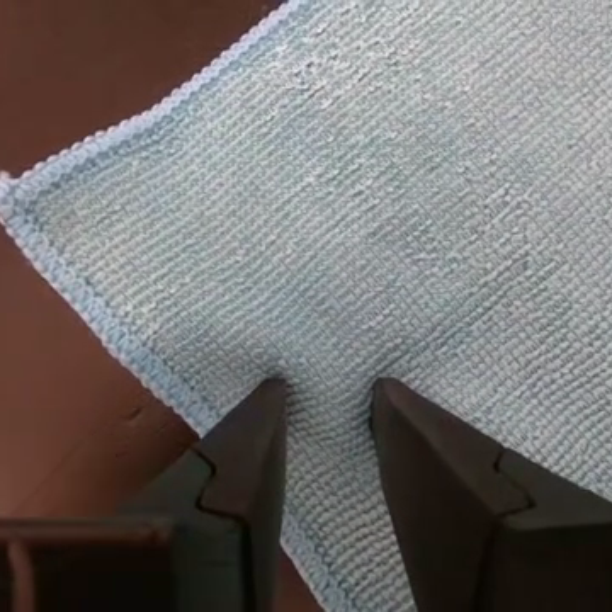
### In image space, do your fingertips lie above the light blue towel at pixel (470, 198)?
No.

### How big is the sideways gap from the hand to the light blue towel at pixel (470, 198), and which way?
My estimate is 0.028 m to the right.

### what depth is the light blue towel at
Around 0.113 m.

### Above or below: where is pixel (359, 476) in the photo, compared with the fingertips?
In the photo, pixel (359, 476) is below the fingertips.

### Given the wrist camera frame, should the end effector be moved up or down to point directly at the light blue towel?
Shift up.

